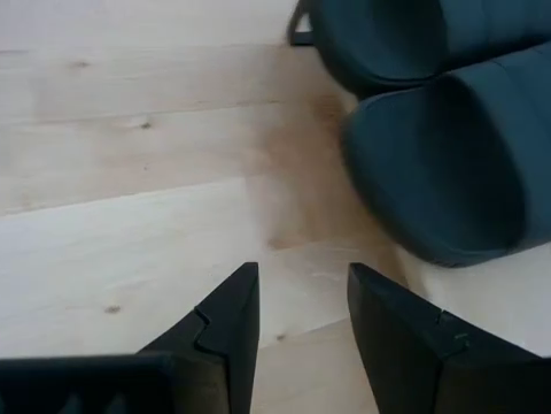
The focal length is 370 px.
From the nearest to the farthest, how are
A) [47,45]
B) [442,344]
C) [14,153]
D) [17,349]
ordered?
[442,344] < [17,349] < [14,153] < [47,45]

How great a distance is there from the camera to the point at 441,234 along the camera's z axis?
17.0 centimetres

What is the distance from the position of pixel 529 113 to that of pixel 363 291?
136 mm

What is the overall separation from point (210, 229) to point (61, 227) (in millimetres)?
74

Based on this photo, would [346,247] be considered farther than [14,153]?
Yes

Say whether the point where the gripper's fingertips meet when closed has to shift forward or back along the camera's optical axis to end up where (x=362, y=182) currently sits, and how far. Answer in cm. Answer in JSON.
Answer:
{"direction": "forward", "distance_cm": 6.4}

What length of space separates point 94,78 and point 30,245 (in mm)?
101

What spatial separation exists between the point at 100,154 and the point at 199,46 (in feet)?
0.325

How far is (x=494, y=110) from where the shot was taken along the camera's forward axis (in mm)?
167

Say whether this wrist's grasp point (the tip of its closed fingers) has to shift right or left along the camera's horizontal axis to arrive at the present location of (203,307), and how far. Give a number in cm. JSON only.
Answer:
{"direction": "left", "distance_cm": 2.3}

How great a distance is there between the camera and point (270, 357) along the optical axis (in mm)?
192

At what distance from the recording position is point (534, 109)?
0.169 m

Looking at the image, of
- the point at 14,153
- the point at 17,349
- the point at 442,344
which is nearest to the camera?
the point at 442,344

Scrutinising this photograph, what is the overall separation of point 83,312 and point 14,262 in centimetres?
4.0

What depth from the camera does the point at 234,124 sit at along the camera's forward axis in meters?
0.232

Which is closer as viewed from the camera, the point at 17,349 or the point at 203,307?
the point at 203,307

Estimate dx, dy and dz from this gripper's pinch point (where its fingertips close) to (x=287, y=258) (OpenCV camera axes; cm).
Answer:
(-0.2, 0.9, 10.4)

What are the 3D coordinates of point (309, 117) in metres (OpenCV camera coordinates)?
(0.023, -0.060, 0.251)

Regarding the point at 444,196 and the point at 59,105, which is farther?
the point at 59,105

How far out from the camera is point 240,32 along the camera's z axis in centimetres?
25.8

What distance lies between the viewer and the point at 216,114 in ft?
0.756

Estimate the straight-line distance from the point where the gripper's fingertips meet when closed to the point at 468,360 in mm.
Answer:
57

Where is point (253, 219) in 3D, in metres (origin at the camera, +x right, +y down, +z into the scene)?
(-0.013, 0.007, 0.215)

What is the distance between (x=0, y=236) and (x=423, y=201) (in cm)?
19.9

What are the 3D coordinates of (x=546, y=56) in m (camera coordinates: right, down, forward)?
(0.131, -0.072, 0.180)

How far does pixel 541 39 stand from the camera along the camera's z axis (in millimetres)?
192

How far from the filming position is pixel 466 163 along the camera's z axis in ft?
0.574
